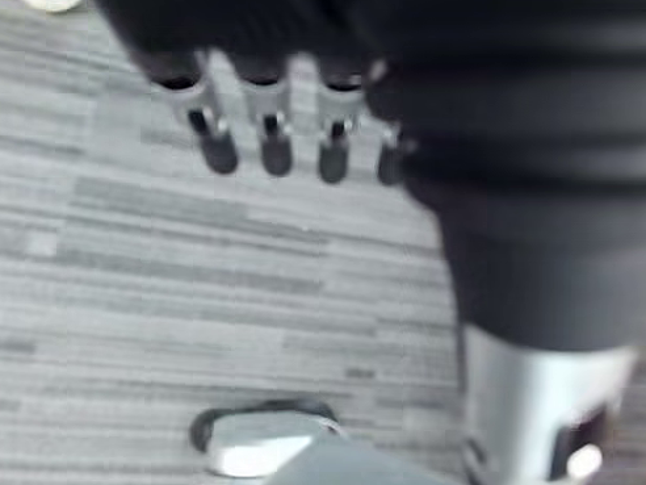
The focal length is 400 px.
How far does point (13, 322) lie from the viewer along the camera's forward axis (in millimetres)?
517

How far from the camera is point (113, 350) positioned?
53.4cm

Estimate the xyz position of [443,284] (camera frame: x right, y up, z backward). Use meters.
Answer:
(0.203, -0.071, -0.672)

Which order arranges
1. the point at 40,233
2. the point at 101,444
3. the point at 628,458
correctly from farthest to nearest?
the point at 628,458 → the point at 40,233 → the point at 101,444

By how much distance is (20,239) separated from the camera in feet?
1.79

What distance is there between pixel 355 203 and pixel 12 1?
634mm

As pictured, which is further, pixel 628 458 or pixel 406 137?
pixel 628 458

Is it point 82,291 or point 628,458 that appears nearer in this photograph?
point 82,291

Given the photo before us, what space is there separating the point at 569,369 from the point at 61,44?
81.2 cm

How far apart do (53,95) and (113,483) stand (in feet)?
1.83

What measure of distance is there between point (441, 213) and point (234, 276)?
0.56 m

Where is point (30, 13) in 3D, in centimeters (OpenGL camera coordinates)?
(-46.6, 36.4, -64.7)

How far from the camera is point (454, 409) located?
61.5 cm

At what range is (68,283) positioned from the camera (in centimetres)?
54.5

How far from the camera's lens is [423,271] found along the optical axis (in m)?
0.67

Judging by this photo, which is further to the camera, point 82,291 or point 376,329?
point 376,329

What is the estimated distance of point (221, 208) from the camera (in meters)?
0.62

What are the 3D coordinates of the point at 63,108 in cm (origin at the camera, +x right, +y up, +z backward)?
(-39.4, 20.3, -61.5)

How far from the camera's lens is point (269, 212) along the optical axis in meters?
0.64

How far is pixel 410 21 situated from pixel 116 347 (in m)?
0.59

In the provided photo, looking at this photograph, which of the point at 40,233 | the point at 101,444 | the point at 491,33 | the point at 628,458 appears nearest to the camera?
the point at 491,33

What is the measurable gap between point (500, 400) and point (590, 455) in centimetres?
2.8

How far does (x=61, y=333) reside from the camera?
1.725 feet
